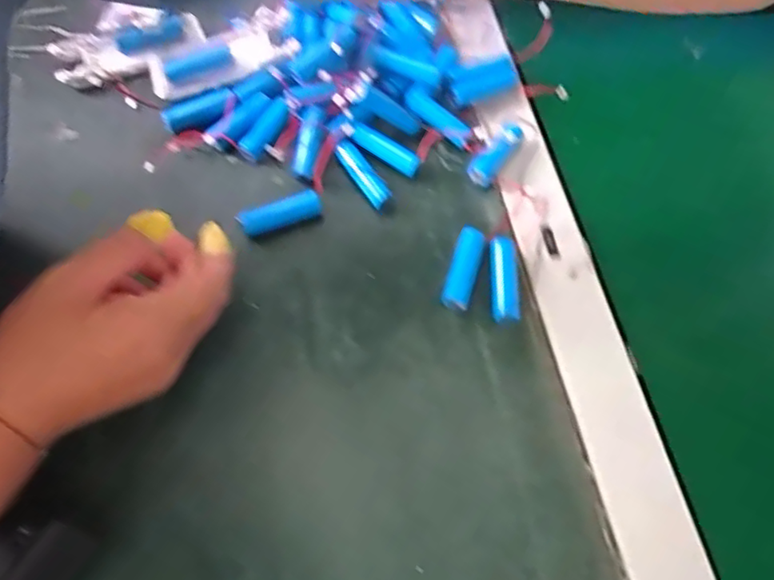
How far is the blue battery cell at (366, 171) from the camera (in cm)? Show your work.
Edge pixels: (338, 144), (385, 204)
Real span: about 5.1 cm
Span in pixels = sqrt((385 - 338)^2 + (204 - 144)^2) = 76 px
Focal length: about 590 px
Depth = focal length * real span / span in pixels = 590 * 5.1 / 76 = 39.6 cm
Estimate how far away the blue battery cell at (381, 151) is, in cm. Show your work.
Edge pixels: (350, 127), (418, 168)
Real span: about 5.3 cm
Span in pixels = sqrt((418 - 350)^2 + (168 - 127)^2) = 79 px
Depth = focal length * real span / span in pixels = 590 * 5.3 / 79 = 39.6 cm
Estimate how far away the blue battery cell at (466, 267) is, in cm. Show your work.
Edge pixels: (475, 228), (452, 307)
Real span: about 5.0 cm
Span in pixels = sqrt((475 - 452)^2 + (307 - 228)^2) = 82 px
Depth = focal length * real span / span in pixels = 590 * 5.0 / 82 = 36.0 cm
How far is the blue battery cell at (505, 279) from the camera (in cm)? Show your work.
Edge pixels: (502, 235), (506, 320)
Real span: about 5.1 cm
Span in pixels = sqrt((506 - 502)^2 + (320 - 235)^2) = 85 px
Depth = focal length * real span / span in pixels = 590 * 5.1 / 85 = 35.4 cm
